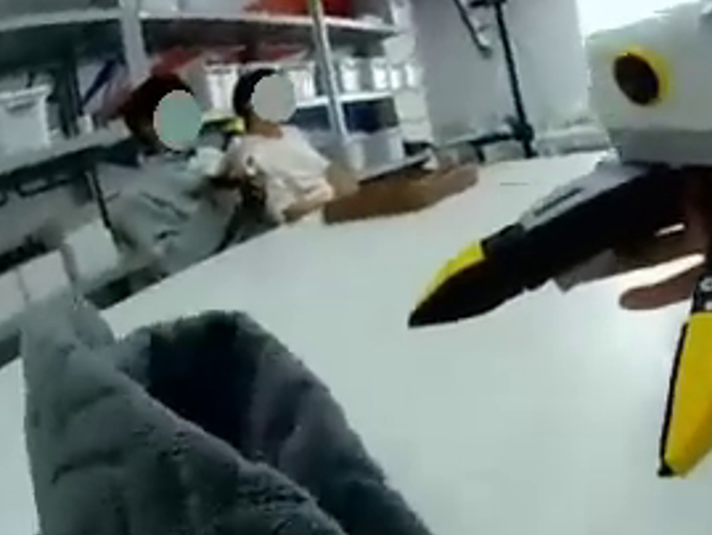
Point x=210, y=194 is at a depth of 164.3 cm.
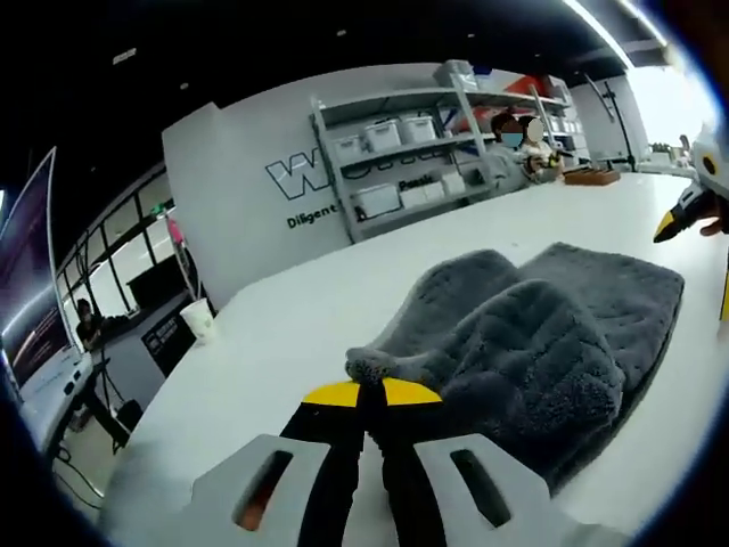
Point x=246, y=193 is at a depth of 218.8 cm.
